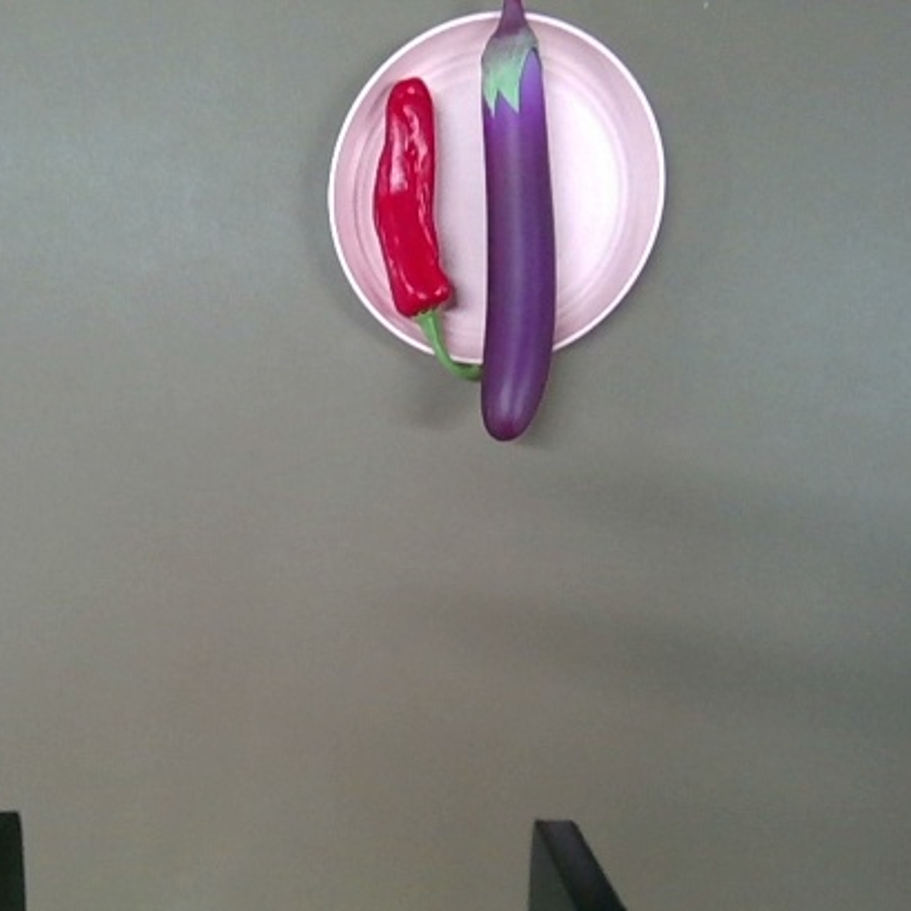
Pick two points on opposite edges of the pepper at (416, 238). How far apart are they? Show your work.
Real size ~ 16.0 cm
Edges: (390, 90), (439, 362)
Size in pixels = sqrt((439 - 390)**2 + (362 - 90)**2) = 276 px
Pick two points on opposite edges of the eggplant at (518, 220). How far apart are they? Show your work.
Real size ~ 3.8 cm
Edges: (486, 220), (553, 220)
Size in pixels = 553 - 486 = 67 px
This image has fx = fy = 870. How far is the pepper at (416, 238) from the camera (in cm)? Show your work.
Distance = focal length * real size / size in pixels = 870 * 16.0 / 276 = 50.4 cm
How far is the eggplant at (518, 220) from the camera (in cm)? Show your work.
Distance = focal length * real size / size in pixels = 870 * 3.8 / 67 = 49.3 cm
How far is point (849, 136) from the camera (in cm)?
51.3
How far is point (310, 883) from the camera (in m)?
0.668
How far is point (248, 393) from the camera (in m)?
0.583
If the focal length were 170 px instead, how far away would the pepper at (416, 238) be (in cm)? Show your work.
Distance = focal length * real size / size in pixels = 170 * 16.0 / 276 = 9.9 cm
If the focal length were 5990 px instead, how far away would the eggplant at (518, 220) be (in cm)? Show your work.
Distance = focal length * real size / size in pixels = 5990 * 3.8 / 67 = 339.7 cm
